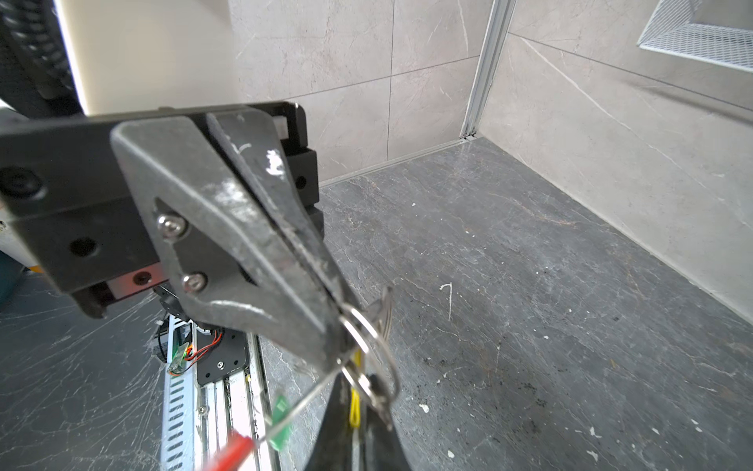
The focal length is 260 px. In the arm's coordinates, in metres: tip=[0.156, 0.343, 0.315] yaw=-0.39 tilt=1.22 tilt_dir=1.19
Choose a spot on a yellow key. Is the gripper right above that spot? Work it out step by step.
Yellow key: at (355, 401)
Going straight down, the gripper lands at: (356, 386)
Error right in the picture ≈ -0.001 m
Error up in the picture ≈ -0.009 m
Picture right, in the arm's axes = (cos(yaw), sin(yaw)) = (cos(-0.39), sin(-0.39)) = (0.925, -0.380)
Picture up, in the arm's axes = (-sin(yaw), cos(yaw)) = (0.380, 0.925)
Move = error right × picture right + error up × picture up = -0.001 × (0.925, -0.380) + (-0.009) × (0.380, 0.925) = (-0.004, -0.008) m
Goal = tip + move = (0.156, 0.343) + (-0.004, -0.008) = (0.152, 0.335) m
Distance to move = √((-0.004)² + (-0.008)²) = 0.009 m
Lined up (within 0.02 m)? 0.009 < 0.02, so yes
